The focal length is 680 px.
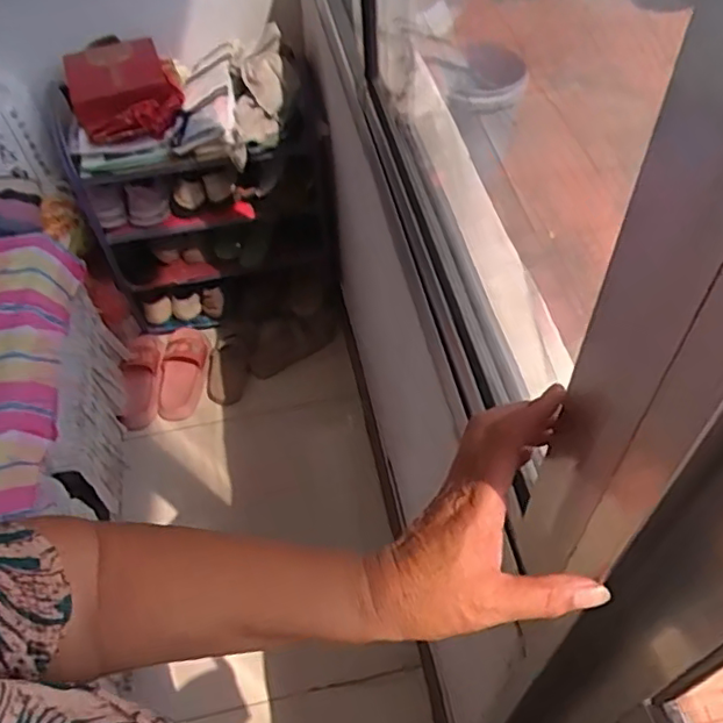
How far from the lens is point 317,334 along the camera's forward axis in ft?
5.142

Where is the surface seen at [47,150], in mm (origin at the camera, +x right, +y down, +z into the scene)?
(-655, -440, 1423)

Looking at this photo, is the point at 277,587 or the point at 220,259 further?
the point at 220,259

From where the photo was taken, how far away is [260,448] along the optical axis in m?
1.532

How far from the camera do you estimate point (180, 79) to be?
1.541m

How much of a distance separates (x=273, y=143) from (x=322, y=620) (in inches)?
44.59

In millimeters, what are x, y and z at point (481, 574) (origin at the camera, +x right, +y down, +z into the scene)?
(63, 112, 359)

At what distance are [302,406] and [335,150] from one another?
54.6 cm

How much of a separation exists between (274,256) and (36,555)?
1.219 metres

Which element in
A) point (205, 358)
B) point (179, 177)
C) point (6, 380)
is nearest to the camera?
point (6, 380)

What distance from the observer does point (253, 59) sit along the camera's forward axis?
4.721 ft

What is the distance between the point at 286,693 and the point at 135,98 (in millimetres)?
1188

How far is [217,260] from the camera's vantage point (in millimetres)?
1533

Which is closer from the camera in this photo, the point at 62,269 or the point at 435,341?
the point at 62,269

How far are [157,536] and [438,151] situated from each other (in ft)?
3.369

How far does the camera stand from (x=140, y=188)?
4.617 feet

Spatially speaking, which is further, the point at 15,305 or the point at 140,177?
the point at 140,177

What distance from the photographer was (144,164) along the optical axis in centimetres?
139.5

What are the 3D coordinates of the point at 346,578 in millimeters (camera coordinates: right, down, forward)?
(-8, 120, 379)

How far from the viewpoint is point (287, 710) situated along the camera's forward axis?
1.181m

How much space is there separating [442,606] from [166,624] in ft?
0.489

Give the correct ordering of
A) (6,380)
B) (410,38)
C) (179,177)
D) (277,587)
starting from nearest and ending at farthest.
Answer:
(277,587), (6,380), (410,38), (179,177)

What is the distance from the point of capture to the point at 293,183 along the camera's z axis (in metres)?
1.392
